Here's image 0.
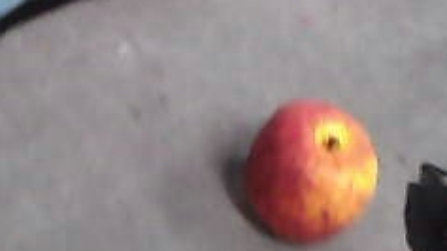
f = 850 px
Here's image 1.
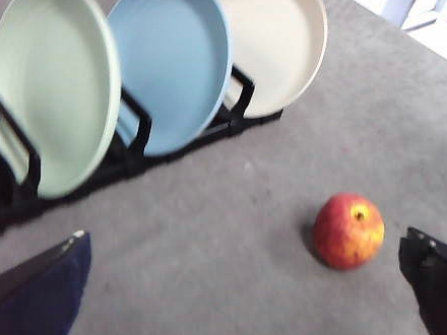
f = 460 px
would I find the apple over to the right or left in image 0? Right.
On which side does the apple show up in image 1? Right.
